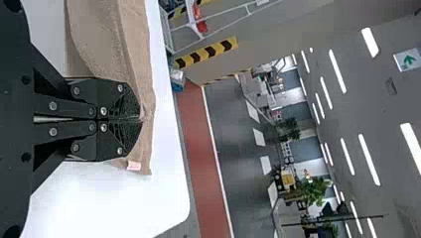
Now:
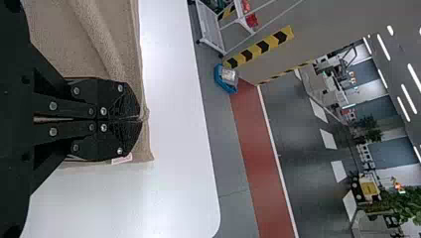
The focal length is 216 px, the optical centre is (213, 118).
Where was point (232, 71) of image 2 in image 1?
[180, 72]
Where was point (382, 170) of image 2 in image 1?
[298, 163]
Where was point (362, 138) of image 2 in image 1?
[286, 136]
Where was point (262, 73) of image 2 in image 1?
[207, 76]
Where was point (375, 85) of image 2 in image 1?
[298, 92]
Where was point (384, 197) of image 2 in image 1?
[298, 186]
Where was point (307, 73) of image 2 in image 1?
[245, 77]
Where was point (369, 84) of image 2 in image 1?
[293, 90]
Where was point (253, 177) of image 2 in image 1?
[195, 171]
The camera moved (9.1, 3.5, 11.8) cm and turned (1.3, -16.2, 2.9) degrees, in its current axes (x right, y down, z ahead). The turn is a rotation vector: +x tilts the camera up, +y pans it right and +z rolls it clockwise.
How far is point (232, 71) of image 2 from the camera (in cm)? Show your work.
Same point in image 1: (180, 72)
Lens distortion: small
Corrected for the turn = (180, 72) rotated by (-1.3, 16.2, -2.9) degrees = (239, 77)
Parallax in x = 239 - 232 = 7 px, too small to triangulate
Depth by eye: about 224.9 cm
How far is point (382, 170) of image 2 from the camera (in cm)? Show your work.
Same point in image 1: (298, 163)
Lens distortion: small
Corrected for the turn = (298, 163) rotated by (-1.3, 16.2, -2.9) degrees = (384, 170)
Parallax in x = 384 - 382 = 2 px, too small to triangulate
Depth by eye: about 1192.0 cm
